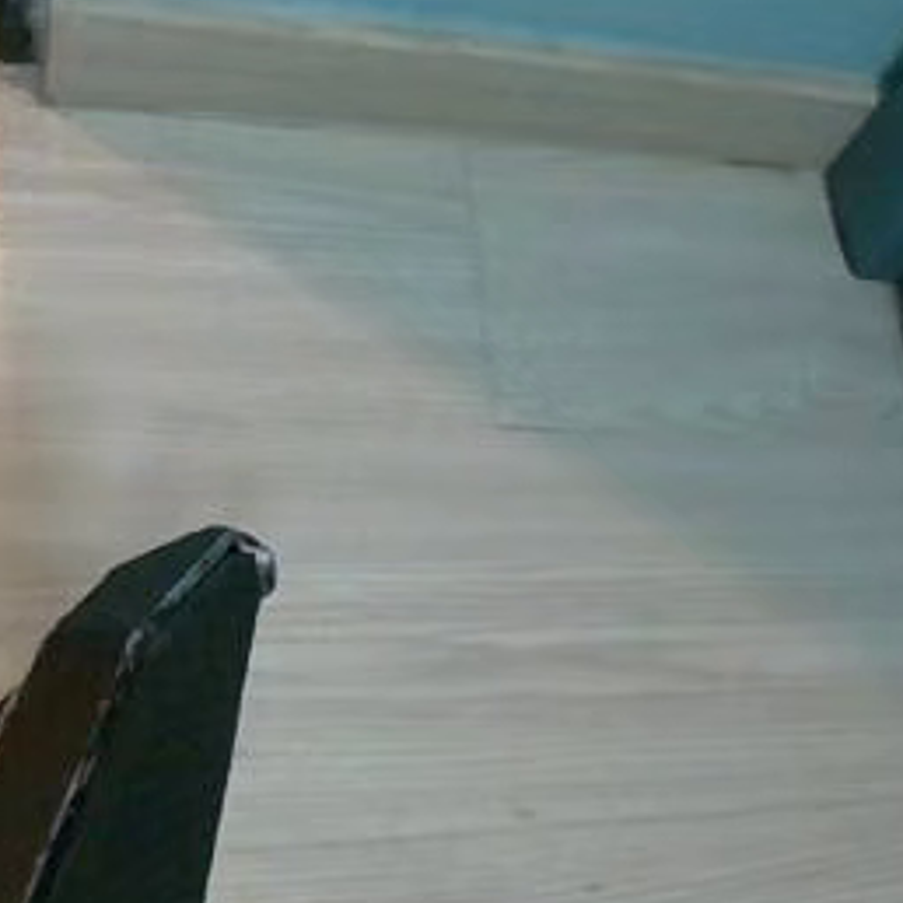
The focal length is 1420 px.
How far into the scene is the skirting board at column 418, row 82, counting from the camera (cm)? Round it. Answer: about 76 cm
